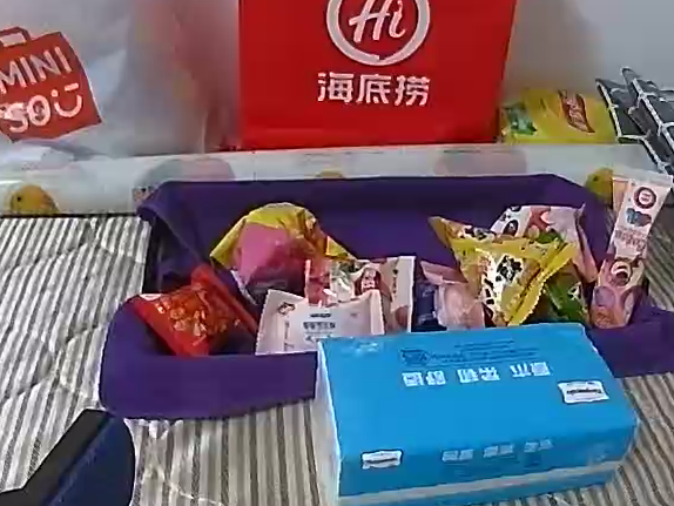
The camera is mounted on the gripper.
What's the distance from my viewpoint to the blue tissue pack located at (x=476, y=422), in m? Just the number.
0.341
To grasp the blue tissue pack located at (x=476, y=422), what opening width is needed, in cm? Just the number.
9.4
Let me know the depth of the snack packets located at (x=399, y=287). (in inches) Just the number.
18.5
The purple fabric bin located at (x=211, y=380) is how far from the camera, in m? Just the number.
0.386
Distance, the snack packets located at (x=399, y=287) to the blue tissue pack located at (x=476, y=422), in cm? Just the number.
14.6
